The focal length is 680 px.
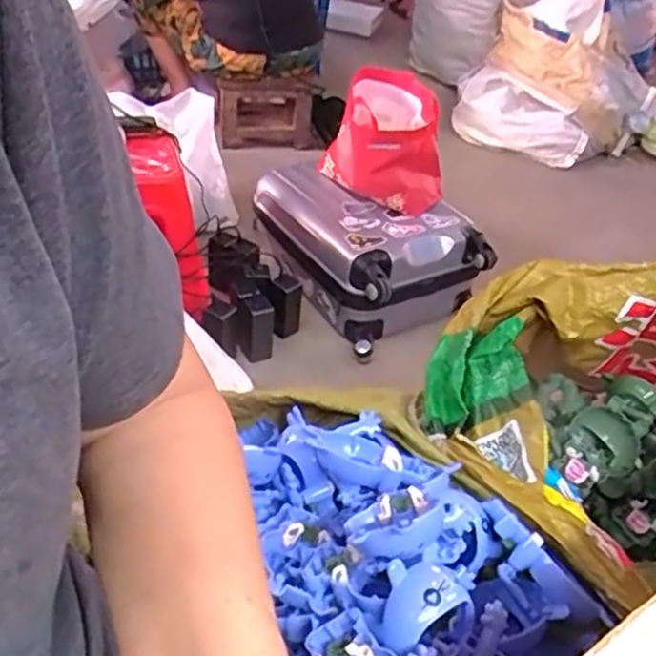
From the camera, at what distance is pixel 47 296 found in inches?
8.77

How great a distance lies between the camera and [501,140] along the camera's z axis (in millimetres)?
2472

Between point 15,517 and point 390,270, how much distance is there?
3.765 ft

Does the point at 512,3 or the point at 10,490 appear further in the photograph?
the point at 512,3

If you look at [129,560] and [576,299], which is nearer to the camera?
[129,560]

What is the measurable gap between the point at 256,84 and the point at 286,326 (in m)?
0.940

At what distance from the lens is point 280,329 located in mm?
1470

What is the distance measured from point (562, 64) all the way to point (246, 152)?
1.140 metres

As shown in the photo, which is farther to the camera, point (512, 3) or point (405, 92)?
point (512, 3)

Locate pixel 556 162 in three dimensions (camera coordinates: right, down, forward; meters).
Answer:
(0.850, -0.616, 2.520)

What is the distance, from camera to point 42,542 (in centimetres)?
24.4

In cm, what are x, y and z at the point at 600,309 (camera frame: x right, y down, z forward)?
(23.7, -1.6, 58.9)

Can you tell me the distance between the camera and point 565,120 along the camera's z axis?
240.5 centimetres

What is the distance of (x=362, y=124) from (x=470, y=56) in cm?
147.6

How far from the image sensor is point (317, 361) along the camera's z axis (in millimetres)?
1472

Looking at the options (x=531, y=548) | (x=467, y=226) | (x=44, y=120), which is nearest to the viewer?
(x=44, y=120)

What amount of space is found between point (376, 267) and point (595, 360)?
71.1 cm

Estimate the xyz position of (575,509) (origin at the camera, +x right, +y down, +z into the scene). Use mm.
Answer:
(176, 129, 481)

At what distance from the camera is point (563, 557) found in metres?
0.440

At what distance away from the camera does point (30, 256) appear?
0.214 meters

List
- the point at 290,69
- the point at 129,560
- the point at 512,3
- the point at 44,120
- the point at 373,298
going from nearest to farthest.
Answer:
the point at 44,120 → the point at 129,560 → the point at 373,298 → the point at 290,69 → the point at 512,3

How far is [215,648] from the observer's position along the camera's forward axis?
245 mm

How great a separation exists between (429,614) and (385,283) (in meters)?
0.984
